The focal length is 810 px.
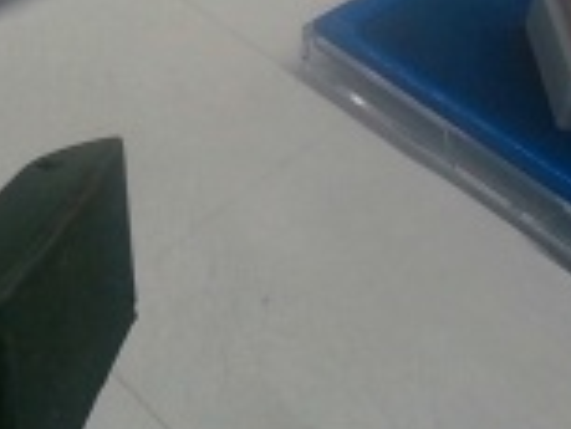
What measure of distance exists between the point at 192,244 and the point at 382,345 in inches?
1.97

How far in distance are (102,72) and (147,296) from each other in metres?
0.076

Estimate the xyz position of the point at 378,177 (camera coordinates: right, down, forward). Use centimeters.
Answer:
(2.4, -1.0, 20.7)

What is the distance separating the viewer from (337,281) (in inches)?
7.37

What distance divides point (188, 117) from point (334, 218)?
50mm

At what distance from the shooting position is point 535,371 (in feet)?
0.573

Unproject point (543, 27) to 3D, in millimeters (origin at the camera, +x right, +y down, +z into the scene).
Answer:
(69, -50, 209)

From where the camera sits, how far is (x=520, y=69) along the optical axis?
21.3cm

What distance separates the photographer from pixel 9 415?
71 millimetres

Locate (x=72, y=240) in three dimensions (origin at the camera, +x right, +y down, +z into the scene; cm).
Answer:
(-2.1, 0.2, 8.1)

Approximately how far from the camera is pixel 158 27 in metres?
0.241

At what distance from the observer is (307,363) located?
174 mm

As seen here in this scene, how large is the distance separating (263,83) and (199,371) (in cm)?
8.9

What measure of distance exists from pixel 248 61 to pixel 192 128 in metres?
0.031

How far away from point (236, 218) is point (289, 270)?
0.064 ft

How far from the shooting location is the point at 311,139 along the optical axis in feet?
0.703

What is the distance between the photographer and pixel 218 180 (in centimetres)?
20.5

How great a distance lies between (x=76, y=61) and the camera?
23.1 centimetres
